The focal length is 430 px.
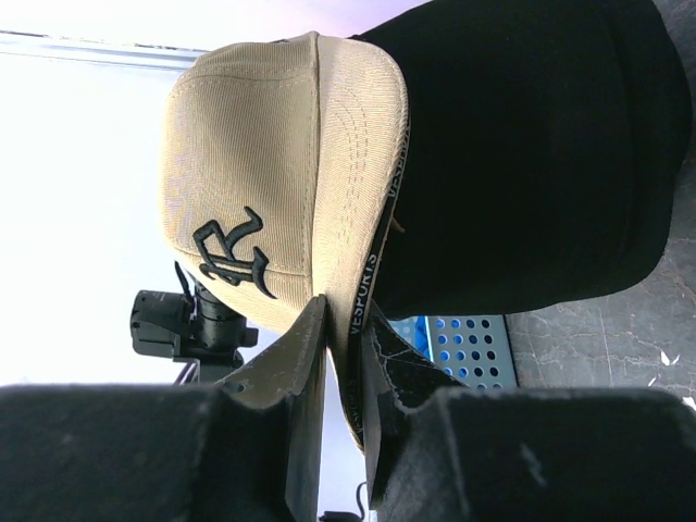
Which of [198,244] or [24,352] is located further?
[24,352]

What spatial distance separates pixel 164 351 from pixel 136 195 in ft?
1.43

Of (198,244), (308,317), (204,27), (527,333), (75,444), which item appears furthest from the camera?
(204,27)

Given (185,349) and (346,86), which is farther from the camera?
(185,349)

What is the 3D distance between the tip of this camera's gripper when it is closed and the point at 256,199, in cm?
5.5

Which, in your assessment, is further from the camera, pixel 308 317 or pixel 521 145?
pixel 521 145

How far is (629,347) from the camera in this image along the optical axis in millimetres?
265

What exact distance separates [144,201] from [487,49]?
0.75 metres

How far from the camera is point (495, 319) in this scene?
40.4 cm

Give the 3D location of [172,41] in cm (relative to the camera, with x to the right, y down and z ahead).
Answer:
(-31.3, -39.4, 75.1)

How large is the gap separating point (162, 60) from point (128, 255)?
365mm

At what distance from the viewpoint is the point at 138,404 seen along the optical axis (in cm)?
3.3

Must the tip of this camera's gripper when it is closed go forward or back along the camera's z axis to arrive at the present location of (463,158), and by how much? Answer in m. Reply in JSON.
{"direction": "forward", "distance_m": 0.035}

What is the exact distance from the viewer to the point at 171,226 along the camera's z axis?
0.571 ft

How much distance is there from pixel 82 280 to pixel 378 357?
33.50 inches

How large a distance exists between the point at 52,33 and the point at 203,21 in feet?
1.03

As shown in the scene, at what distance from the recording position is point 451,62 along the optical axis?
0.19 metres

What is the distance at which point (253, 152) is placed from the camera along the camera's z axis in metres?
0.16

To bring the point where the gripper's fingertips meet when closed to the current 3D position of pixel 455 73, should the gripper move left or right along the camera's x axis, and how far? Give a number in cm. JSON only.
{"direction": "right", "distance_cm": 4.9}

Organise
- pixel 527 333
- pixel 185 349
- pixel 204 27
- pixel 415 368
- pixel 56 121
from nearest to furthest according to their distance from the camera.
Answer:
pixel 415 368, pixel 527 333, pixel 185 349, pixel 204 27, pixel 56 121

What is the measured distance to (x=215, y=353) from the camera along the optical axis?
0.48 metres

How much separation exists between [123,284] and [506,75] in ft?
2.62

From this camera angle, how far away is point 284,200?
161 mm

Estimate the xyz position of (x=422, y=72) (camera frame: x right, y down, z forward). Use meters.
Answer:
(0.034, -0.086, 0.191)

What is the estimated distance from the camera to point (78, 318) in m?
0.78

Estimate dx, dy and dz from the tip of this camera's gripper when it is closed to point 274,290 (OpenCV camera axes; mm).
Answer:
(-27, -6, 19)

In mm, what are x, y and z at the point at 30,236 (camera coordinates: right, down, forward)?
(-571, -47, 758)
